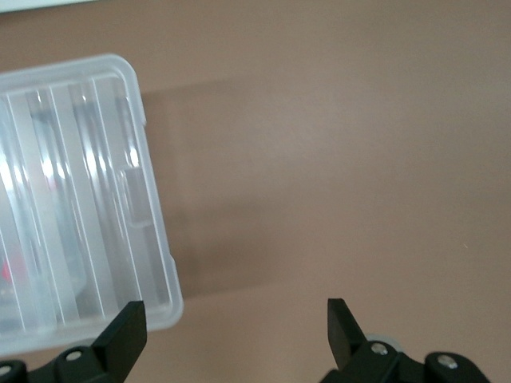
how far left or right do the fingers have to go to be in line with the lid at pixel (x=84, y=246)
1: left by 25.9 centimeters
2: right by 25.9 centimeters
1
From the tips of the fingers, how far forward along the approach axis is the lid at pixel (x=84, y=246)?
1: 16.9 centimeters
2: 31.7 centimeters
2
